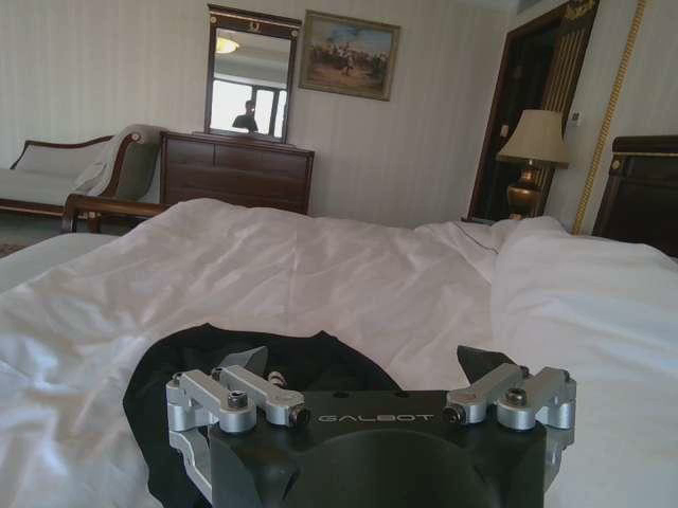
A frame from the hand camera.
> If I'm looking through this camera, how far away is the spot at pixel (178,86)? (in metres) Return JSON.
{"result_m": 3.41}
> i need the depth for the spot at pixel (424,82)
(in metres) Return JSON.
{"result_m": 3.60}
> what depth is the spot at pixel (268,183) at
(in metres) Return JSON.
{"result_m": 3.25}
